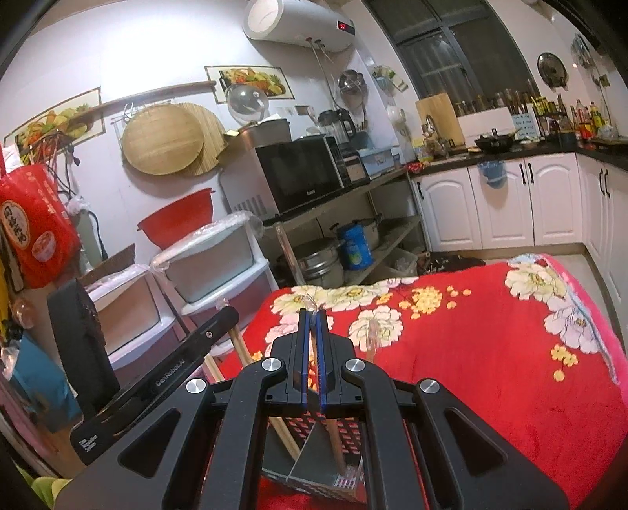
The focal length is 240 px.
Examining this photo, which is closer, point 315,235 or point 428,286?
point 428,286

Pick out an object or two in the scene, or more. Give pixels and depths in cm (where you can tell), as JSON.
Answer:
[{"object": "mesh holder", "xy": [345, 436]}, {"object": "red floral cloth", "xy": [491, 353], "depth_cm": 25.5}]

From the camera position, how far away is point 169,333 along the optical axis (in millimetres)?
599

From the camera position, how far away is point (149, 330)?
1.809 ft

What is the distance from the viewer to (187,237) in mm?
617

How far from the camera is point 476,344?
28.5 cm

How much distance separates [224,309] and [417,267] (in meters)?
1.392

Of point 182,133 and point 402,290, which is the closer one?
point 402,290

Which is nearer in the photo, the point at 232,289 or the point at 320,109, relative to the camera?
the point at 232,289

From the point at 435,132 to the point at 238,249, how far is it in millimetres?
1679

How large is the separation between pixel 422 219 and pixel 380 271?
0.617 m

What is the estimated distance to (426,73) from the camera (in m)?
1.559

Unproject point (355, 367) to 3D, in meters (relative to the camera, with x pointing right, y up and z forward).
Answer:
(0.015, -0.039, 0.078)

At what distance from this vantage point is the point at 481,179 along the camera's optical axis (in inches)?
46.52

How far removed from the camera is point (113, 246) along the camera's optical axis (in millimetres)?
701

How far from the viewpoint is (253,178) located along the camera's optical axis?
0.822 meters

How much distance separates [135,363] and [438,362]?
72.2cm

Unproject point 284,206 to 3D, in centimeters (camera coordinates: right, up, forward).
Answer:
(-9.5, 18.0, 83.1)
